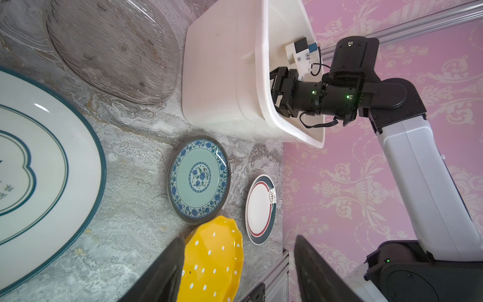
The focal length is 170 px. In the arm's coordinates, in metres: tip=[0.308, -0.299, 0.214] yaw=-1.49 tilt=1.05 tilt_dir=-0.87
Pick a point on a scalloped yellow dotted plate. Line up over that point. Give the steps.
Scalloped yellow dotted plate: at (213, 250)
Spot straight below the gripper: (103, 198)
Gap right in the picture ~ 0.185 m
Gap up in the picture ~ -0.129 m
Picture right, in the arm's axes = (cos(yaw), sin(yaw)) = (cos(-1.49), sin(-1.49)) = (0.081, -0.997)
Picture up, in the arm's axes = (-sin(yaw), cos(yaw)) = (0.997, 0.081)
Move = gap right * picture right + gap up * picture up = 0.185 * (0.081, -0.997) + (-0.129) * (0.997, 0.081) = (-0.114, -0.195) m
New position = tip + move = (0.308, -0.299) + (-0.114, -0.195) = (0.194, -0.494) m
Length of the move = sqrt((-0.114)**2 + (-0.195)**2) = 0.226 m
Lined up already (within 0.02 m)? 0.226 >= 0.02, so no
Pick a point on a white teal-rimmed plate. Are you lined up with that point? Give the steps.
White teal-rimmed plate: at (52, 161)
Spot straight below the gripper: (103, 198)
Gap right in the picture ~ -0.046 m
Gap up in the picture ~ 0.043 m
Picture right, in the arm's axes = (cos(yaw), sin(yaw)) = (cos(-1.49), sin(-1.49)) = (0.081, -0.997)
Picture up, in the arm's axes = (-sin(yaw), cos(yaw)) = (0.997, 0.081)
Move = gap right * picture right + gap up * picture up = -0.046 * (0.081, -0.997) + 0.043 * (0.997, 0.081) = (0.039, 0.049) m
New position = tip + move = (0.308, -0.299) + (0.039, 0.049) = (0.347, -0.250) m
Length of the move = sqrt(0.039**2 + 0.049**2) = 0.063 m
Lined up (within 0.02 m)? 0.063 >= 0.02, so no
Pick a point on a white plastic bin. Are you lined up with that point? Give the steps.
White plastic bin: at (239, 37)
Spot straight below the gripper: (103, 198)
Gap right in the picture ~ 0.081 m
Gap up in the picture ~ 0.181 m
Picture right, in the arm's axes = (cos(yaw), sin(yaw)) = (cos(-1.49), sin(-1.49)) = (0.081, -0.997)
Picture up, in the arm's axes = (-sin(yaw), cos(yaw)) = (0.997, 0.081)
Move = gap right * picture right + gap up * picture up = 0.081 * (0.081, -0.997) + 0.181 * (0.997, 0.081) = (0.187, -0.066) m
New position = tip + move = (0.308, -0.299) + (0.187, -0.066) = (0.495, -0.365) m
Length of the move = sqrt(0.187**2 + (-0.066)**2) = 0.198 m
Lined up (within 0.02 m)? 0.198 >= 0.02, so no
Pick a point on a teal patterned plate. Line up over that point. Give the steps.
Teal patterned plate: at (198, 181)
Spot straight below the gripper: (103, 198)
Gap right in the picture ~ 0.148 m
Gap up in the picture ~ 0.004 m
Picture right, in the arm's axes = (cos(yaw), sin(yaw)) = (cos(-1.49), sin(-1.49)) = (0.081, -0.997)
Picture up, in the arm's axes = (-sin(yaw), cos(yaw)) = (0.997, 0.081)
Move = gap right * picture right + gap up * picture up = 0.148 * (0.081, -0.997) + 0.004 * (0.997, 0.081) = (0.016, -0.147) m
New position = tip + move = (0.308, -0.299) + (0.016, -0.147) = (0.324, -0.446) m
Length of the move = sqrt(0.016**2 + (-0.147)**2) = 0.148 m
Lined up already (within 0.02 m)? 0.148 >= 0.02, so no
